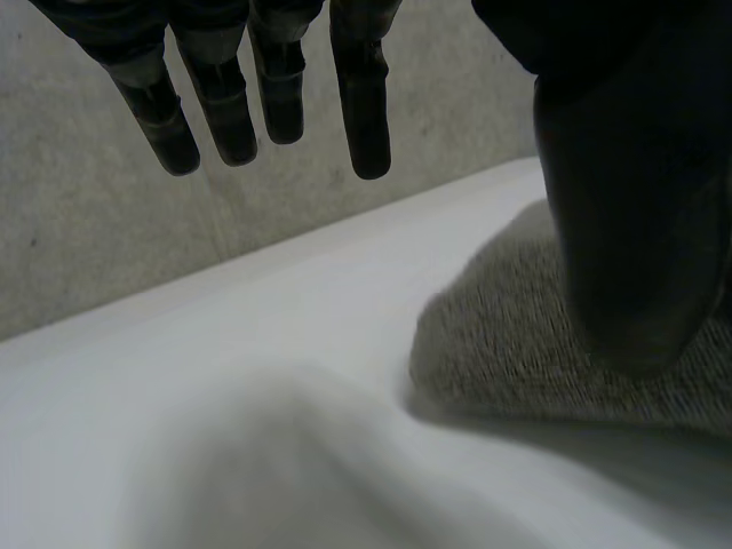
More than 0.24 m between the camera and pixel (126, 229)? Yes.
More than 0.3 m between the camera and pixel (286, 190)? Yes.
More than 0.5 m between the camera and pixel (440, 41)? Yes.
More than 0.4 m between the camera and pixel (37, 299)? Yes.
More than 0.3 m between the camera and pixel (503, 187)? Yes.
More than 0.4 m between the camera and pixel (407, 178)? Yes.
